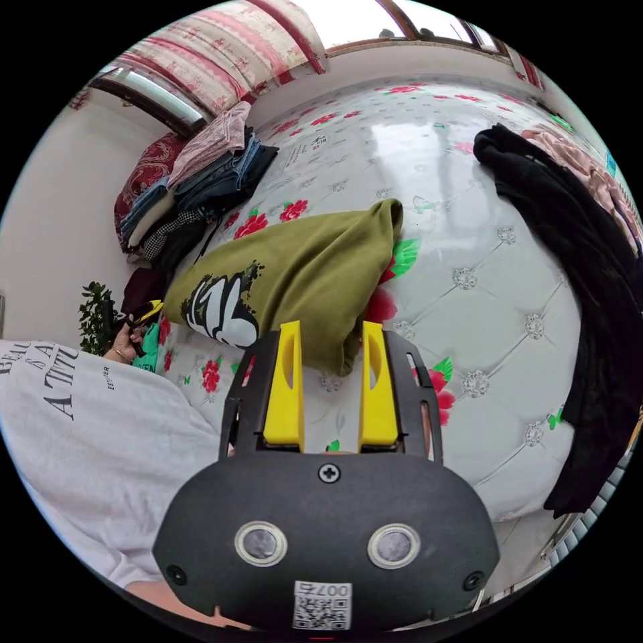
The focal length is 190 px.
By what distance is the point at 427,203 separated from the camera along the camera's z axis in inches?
13.64

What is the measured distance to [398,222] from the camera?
0.333 m

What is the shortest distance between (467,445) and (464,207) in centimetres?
47.6

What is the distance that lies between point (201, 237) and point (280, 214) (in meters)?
0.686

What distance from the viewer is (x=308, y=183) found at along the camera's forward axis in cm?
57.5

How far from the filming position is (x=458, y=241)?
296 millimetres

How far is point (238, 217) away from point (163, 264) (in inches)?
26.95

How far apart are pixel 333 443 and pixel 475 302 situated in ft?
1.183

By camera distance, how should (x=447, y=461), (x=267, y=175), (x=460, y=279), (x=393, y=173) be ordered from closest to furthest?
(x=447, y=461) < (x=460, y=279) < (x=393, y=173) < (x=267, y=175)

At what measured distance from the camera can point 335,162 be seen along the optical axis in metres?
0.551

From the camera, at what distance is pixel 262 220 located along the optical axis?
24.97 inches

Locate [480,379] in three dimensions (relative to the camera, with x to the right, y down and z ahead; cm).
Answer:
(25.5, 8.3, 23.2)

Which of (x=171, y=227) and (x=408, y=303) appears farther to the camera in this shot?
(x=171, y=227)

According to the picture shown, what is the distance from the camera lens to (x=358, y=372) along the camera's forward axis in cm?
32.6

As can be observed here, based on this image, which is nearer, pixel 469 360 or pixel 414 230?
pixel 469 360

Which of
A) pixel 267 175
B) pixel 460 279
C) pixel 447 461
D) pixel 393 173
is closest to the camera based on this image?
pixel 447 461

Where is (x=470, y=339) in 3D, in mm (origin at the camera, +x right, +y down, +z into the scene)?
(246, 19, 254)

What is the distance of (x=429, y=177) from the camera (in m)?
0.358

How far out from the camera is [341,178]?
50.3 centimetres

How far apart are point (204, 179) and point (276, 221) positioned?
535 millimetres

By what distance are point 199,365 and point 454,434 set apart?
2.466 ft

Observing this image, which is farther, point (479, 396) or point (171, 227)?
point (171, 227)

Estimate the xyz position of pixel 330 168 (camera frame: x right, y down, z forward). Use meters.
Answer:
(0.032, -0.587, 0.549)
